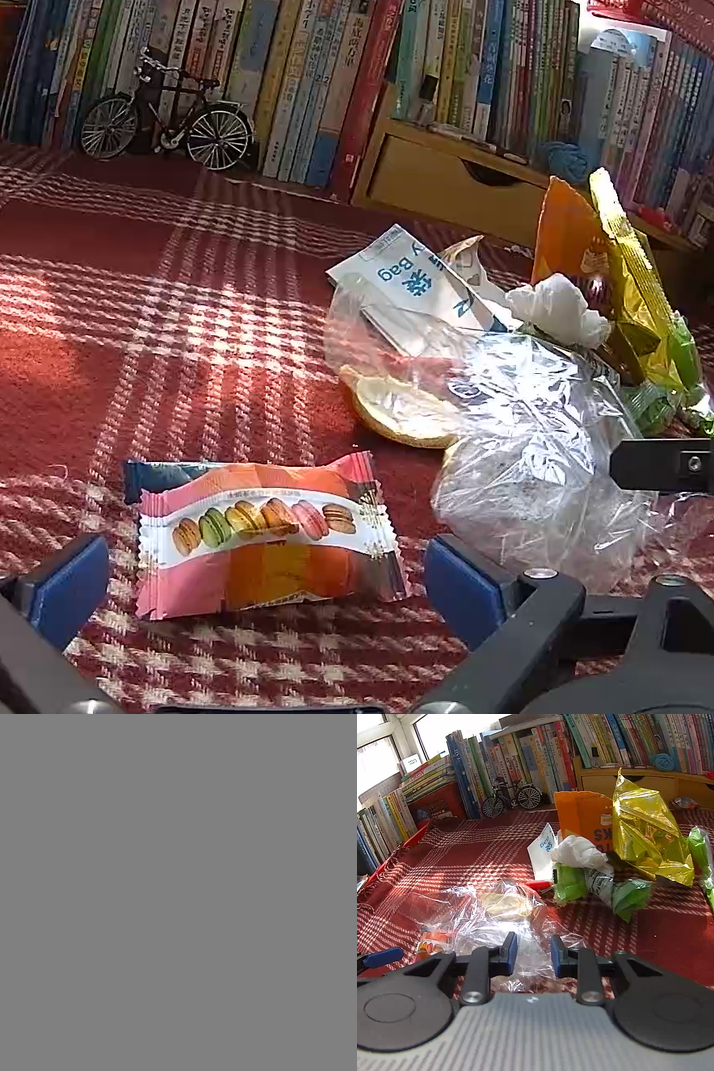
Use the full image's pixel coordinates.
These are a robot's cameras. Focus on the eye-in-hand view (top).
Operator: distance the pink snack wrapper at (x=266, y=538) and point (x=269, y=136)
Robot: 50.9 cm
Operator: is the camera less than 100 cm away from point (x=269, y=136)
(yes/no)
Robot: yes
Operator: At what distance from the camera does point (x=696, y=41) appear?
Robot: 60.8 cm
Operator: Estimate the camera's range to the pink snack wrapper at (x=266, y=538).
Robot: 17.0 cm
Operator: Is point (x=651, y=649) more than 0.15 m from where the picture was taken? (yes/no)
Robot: no
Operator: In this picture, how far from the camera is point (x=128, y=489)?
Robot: 19.2 cm
